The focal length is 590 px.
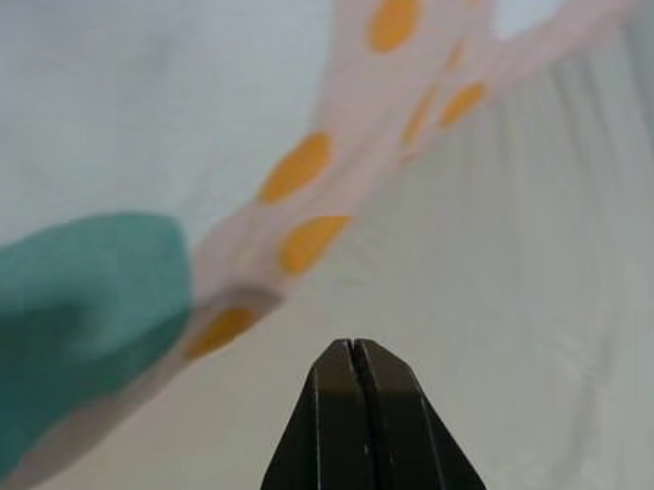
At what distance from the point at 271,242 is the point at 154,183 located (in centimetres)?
3.8

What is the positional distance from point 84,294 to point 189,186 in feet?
0.075

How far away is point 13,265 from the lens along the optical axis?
0.075 meters

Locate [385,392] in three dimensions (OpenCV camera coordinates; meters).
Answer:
(0.008, 0.021, 0.083)

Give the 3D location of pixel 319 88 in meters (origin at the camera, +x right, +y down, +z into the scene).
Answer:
(-0.001, -0.028, 0.106)

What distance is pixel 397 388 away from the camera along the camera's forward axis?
0.278 feet

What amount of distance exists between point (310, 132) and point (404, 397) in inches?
2.08

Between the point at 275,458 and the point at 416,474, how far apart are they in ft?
0.062

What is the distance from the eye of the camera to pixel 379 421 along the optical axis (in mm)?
79

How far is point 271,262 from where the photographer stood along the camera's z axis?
0.406 feet

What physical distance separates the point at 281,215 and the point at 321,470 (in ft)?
0.191

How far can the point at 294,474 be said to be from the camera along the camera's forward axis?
7.4 centimetres

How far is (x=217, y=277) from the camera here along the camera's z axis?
0.360 feet

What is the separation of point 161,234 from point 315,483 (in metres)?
0.045

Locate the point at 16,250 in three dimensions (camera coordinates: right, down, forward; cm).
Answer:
(-4.0, 0.1, 7.5)

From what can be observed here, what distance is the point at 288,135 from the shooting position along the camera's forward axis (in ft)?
0.349

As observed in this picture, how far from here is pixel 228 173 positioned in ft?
0.321

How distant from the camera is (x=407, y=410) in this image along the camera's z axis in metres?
0.081
